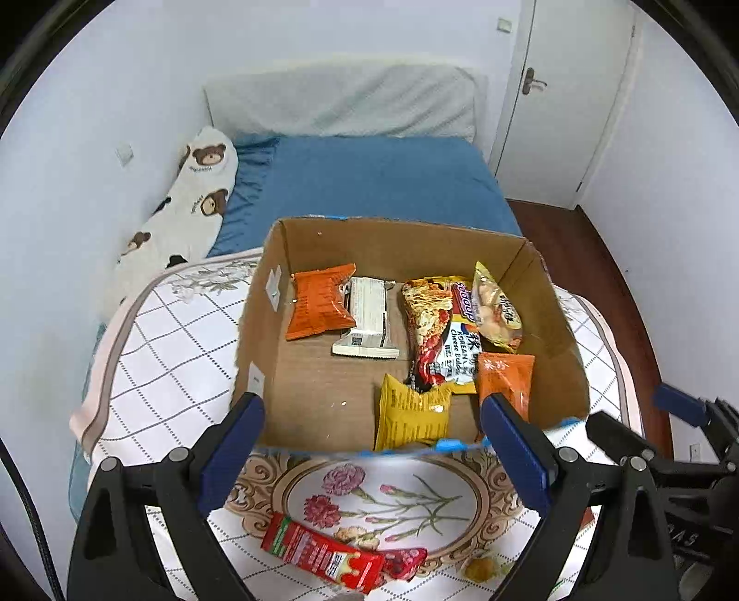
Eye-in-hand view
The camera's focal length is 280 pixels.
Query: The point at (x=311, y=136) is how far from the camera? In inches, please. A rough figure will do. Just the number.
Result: 49
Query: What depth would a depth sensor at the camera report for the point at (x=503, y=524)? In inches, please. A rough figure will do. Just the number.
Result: 10
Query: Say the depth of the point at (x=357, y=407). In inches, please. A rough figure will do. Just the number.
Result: 12
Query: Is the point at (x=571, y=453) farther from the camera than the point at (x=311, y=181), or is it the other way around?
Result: point at (x=311, y=181)
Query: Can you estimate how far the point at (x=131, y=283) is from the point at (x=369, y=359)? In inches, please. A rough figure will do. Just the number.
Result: 33
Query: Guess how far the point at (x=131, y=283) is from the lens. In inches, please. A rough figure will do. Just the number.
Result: 26
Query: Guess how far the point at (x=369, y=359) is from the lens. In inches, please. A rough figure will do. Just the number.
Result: 13
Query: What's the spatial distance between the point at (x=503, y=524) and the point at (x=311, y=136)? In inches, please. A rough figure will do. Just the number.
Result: 64
